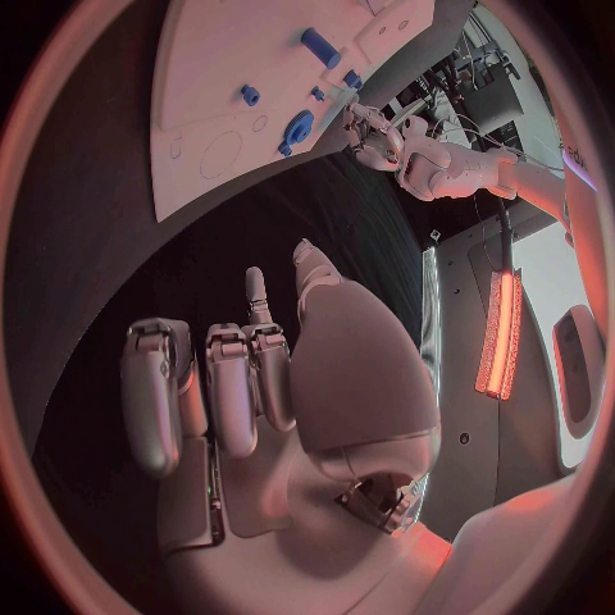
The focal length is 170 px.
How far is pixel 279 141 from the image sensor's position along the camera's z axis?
249 millimetres

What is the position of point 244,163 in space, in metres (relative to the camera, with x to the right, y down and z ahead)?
(-0.093, -0.183, 0.229)

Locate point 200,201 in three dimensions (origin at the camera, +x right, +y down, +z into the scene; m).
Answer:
(-0.175, -0.144, 0.244)

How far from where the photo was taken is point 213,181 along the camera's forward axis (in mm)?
202

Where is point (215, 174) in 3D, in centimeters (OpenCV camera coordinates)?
(-12.1, -14.7, 19.5)

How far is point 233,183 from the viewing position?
29.1cm

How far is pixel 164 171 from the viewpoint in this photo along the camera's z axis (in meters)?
0.116

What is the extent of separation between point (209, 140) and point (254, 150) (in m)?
0.101

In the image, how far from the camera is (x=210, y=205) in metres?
0.274

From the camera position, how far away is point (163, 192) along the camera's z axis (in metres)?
0.135

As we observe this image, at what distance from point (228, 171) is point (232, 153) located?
3.2 cm

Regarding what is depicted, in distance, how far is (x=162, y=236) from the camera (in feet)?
0.681

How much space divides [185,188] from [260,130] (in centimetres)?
12.0

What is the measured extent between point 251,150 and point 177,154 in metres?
0.132

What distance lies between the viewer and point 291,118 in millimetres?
209

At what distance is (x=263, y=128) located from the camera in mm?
188
